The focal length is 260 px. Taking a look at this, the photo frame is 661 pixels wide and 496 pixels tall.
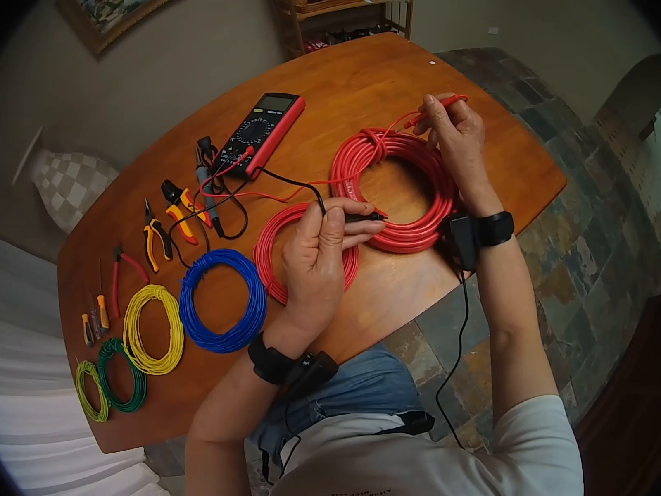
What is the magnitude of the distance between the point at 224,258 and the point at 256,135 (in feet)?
0.665

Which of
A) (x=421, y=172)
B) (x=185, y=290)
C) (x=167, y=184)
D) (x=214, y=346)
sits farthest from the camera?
(x=167, y=184)

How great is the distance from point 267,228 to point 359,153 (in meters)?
0.159

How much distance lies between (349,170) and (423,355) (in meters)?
0.901

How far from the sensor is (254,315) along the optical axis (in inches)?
11.82

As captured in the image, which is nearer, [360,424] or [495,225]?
[495,225]

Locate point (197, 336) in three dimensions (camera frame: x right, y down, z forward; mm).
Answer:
(-182, 119, 299)

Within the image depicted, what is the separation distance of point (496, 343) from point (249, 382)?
312mm

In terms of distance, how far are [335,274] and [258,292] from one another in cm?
13.9

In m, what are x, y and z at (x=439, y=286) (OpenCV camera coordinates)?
(0.139, 0.049, 0.300)

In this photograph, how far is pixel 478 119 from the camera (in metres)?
0.226

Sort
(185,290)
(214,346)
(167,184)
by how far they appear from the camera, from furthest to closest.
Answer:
(167,184) → (185,290) → (214,346)

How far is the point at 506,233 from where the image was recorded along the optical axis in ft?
0.814

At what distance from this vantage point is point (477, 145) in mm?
236

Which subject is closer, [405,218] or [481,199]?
[481,199]

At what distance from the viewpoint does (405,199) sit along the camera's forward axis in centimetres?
34.1

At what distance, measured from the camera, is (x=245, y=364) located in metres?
0.233

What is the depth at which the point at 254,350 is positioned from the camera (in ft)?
0.755

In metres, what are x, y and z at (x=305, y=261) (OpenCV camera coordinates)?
(-0.021, 0.011, 0.213)

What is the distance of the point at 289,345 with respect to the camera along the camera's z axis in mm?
228

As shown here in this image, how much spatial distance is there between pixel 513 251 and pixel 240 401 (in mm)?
349

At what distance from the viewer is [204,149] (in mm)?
408
